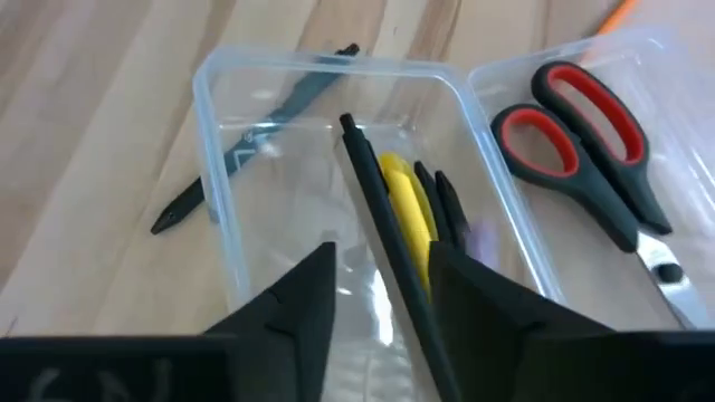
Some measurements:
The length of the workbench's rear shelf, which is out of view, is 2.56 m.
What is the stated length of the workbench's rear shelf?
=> The rear shelf is stated to be 2.56 m long.
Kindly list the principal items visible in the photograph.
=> Clear containers, scissors, pens, a yellow object, gripper fingers, wooden surface.
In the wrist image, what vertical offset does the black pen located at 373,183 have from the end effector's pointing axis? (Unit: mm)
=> Relative to where the jaws point in the wrist view, the black pen located at 373,183 is 6 millimetres up.
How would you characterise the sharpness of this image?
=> Soft and slightly blurry.
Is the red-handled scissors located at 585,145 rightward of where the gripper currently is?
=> yes
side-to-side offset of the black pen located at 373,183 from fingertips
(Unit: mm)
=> The lateral shift required before the jaws line up with the black pen located at 373,183 is 3 millimetres to the left.
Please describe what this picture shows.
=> A dark gripper is positioned over a clear plastic container holding several slender items, with a pen and a second clear container holding scissors nearby on a wooden surface.
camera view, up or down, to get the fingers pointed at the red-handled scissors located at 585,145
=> In image space, the end effector points at the red-handled scissors located at 585,145 after moving up.
